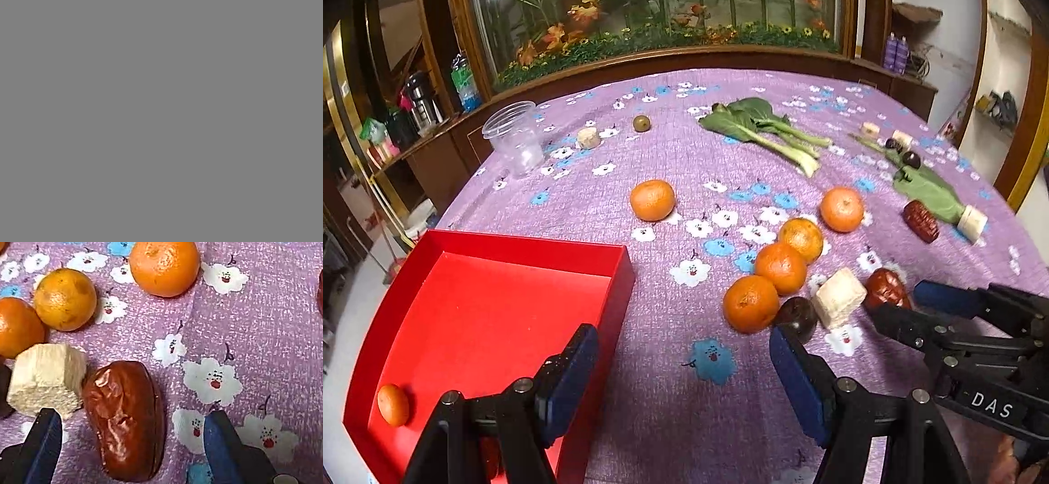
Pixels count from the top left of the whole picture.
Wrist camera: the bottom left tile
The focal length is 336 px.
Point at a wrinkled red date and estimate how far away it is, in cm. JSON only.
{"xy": [128, 419], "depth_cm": 11.7}
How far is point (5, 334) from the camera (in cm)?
15.7
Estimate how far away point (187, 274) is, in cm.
16.2
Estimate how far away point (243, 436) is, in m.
0.126
